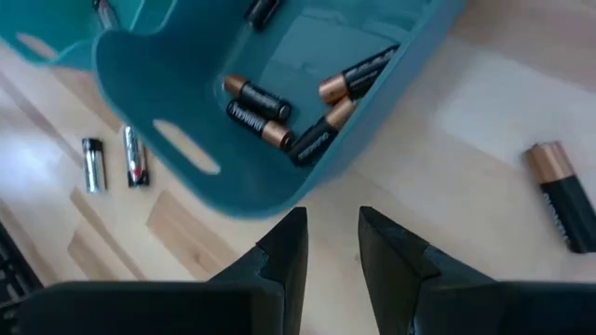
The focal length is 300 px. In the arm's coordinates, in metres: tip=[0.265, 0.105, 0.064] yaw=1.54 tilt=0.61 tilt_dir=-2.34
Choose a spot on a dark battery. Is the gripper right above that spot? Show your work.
Dark battery: pixel (559, 194)
Where the gripper would land: (376, 207)
Gap right in the picture ≈ 0.080 m
Gap up in the picture ≈ 0.008 m
Picture right, in the arm's axes = (cos(yaw), sin(yaw)) = (cos(1.54), sin(1.54)) = (0.031, 1.000)
Picture up, in the arm's axes = (-sin(yaw), cos(yaw)) = (-1.000, 0.031)
Move = gap right * picture right + gap up * picture up = 0.080 * (0.031, 1.000) + 0.008 * (-1.000, 0.031) = (-0.006, 0.080) m
Goal = tip + move = (0.265, 0.105) + (-0.006, 0.080) = (0.259, 0.185) m
Length of the move = sqrt((-0.006)^2 + 0.080^2) = 0.080 m
Lined up (within 0.02 m)? 0.080 >= 0.02, so no
